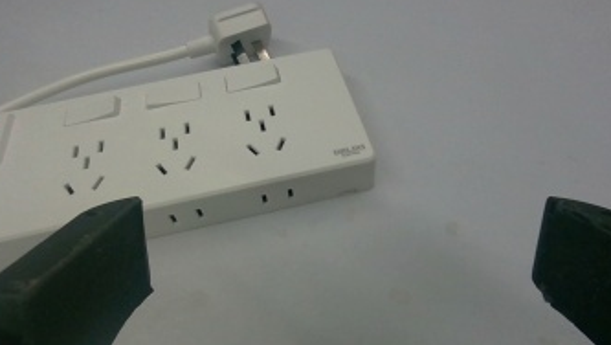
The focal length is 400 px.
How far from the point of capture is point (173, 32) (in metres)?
0.295

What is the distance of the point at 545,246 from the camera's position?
0.086 meters

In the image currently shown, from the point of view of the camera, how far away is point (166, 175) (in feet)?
0.608

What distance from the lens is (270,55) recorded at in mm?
271

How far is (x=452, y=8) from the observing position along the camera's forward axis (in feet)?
0.951

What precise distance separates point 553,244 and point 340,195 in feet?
0.399

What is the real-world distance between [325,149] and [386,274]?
6.3 cm

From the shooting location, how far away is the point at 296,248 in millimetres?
186

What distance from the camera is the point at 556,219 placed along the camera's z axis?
83mm

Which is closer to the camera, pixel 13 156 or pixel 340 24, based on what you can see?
pixel 13 156

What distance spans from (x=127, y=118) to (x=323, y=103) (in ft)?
0.338

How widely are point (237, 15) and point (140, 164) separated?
109 millimetres

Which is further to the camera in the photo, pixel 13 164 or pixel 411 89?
pixel 411 89

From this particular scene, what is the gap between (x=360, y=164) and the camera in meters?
0.185

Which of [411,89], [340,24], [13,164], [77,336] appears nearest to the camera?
[77,336]

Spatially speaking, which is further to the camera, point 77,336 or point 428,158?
point 428,158

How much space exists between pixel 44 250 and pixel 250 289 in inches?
4.58

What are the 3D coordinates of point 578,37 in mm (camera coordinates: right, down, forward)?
(178, -88, 262)

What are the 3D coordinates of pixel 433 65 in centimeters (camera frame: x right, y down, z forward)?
(8.1, -6.8, 25.5)

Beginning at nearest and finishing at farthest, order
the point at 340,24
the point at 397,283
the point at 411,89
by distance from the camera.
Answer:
1. the point at 397,283
2. the point at 411,89
3. the point at 340,24

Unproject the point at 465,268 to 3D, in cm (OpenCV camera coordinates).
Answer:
(7.0, 4.3, 17.5)

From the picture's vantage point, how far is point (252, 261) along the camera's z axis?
184 mm

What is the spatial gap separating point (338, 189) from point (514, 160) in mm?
95
